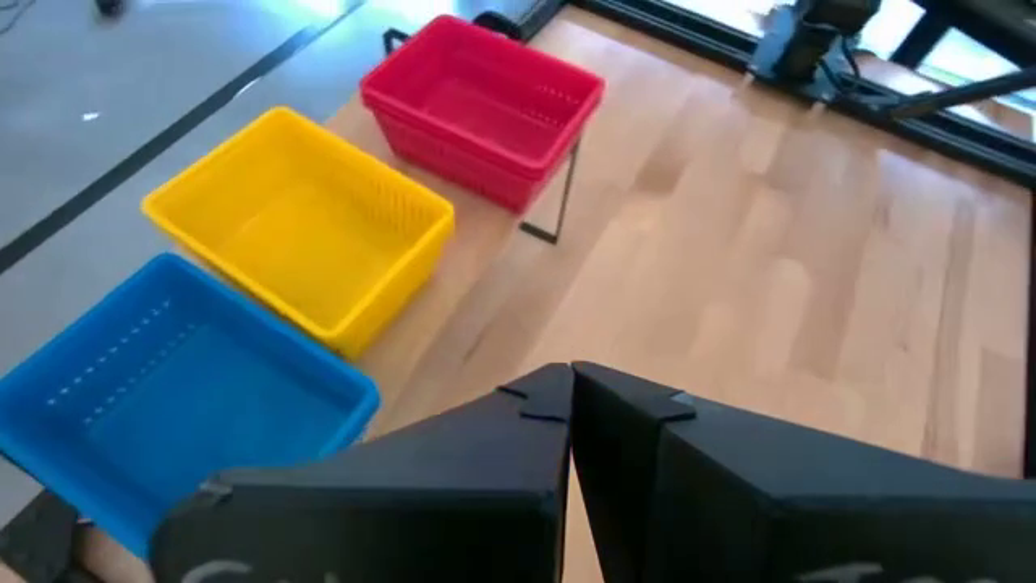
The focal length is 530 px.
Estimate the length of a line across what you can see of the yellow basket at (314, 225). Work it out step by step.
Physical span ≈ 15.3 cm
Opposite edges: (211, 153), (413, 291)
Span in the image = √((413 - 211)² + (291 - 153)²) = 245 px
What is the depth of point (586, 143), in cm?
66.2
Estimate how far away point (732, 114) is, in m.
0.713
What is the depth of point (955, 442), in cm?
51.0
